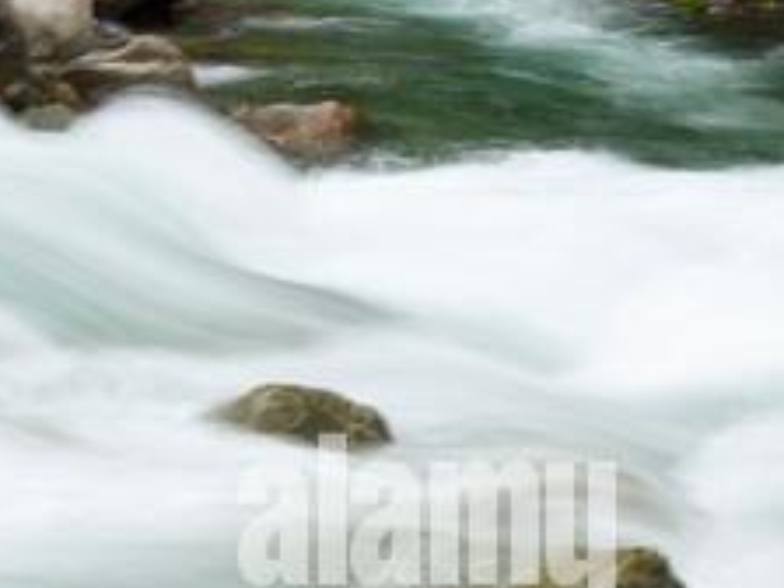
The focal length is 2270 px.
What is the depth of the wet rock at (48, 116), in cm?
1185.2
